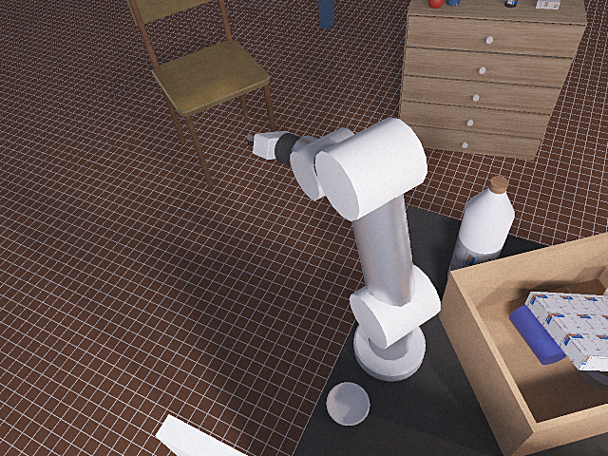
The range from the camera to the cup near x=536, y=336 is 93 cm.
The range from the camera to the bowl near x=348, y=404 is 94 cm.
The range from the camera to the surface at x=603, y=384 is 90 cm.
